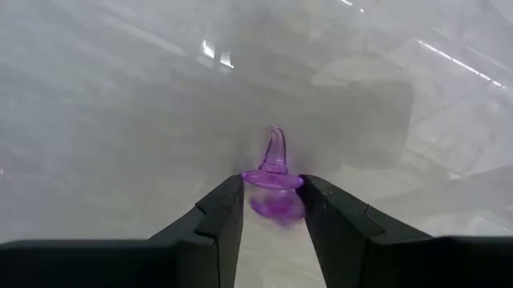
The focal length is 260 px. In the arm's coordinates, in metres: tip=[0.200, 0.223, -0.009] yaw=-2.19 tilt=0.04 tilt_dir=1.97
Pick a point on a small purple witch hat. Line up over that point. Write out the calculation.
Small purple witch hat: at (273, 163)
Where the gripper would land: (279, 187)
Offset right in the image ~ -0.003 m
Offset up in the image ~ 0.015 m
Image right, in the arm's axes = (cos(yaw), sin(yaw)) = (cos(-2.19), sin(-2.19)) = (-0.580, -0.814)
Image up, in the arm's axes = (-sin(yaw), cos(yaw)) = (0.814, -0.580)
Move = offset right * image right + offset up * image up = -0.003 * (-0.580, -0.814) + 0.015 * (0.814, -0.580) = (0.014, -0.006) m
Target = tip + move = (0.200, 0.223) + (0.014, -0.006) = (0.214, 0.217) m
Distance to move = sqrt(0.014**2 + (-0.006)**2) = 0.015 m
Already lined up (within 0.02 m)? 0.015 < 0.02, so yes
